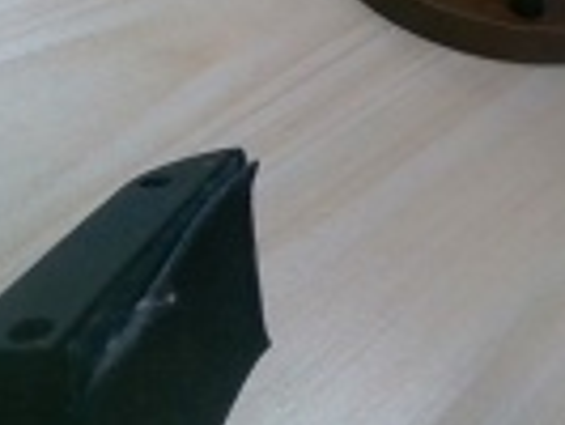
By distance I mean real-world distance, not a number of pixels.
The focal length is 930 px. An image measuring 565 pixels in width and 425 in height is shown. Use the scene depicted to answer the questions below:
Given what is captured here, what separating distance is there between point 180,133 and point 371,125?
0.129 feet

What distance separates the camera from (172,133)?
0.198 metres

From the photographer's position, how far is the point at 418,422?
157 millimetres

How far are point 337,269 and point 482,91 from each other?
2.45 inches

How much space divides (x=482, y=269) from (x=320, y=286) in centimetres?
3.1

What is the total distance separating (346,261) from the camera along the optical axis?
0.583 feet

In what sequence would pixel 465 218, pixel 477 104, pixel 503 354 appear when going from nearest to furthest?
pixel 503 354 < pixel 465 218 < pixel 477 104

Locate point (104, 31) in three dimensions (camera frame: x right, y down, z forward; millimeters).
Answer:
(-38, -40, 217)

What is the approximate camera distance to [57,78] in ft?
0.678

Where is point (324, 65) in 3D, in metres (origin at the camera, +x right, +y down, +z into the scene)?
(0.010, -0.033, 0.213)

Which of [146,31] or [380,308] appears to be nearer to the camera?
[380,308]

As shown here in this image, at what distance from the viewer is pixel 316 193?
0.188 meters

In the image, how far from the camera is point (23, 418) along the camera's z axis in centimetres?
7.0

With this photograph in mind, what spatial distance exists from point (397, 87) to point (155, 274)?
0.456 feet

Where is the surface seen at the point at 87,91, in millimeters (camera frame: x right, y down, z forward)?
(-39, -25, 205)

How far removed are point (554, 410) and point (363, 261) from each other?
45mm

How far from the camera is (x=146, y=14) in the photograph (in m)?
0.222

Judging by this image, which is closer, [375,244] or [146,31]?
[375,244]

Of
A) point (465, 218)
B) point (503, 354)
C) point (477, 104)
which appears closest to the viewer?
point (503, 354)

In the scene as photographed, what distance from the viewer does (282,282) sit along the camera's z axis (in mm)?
175

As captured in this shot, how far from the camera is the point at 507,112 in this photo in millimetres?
206
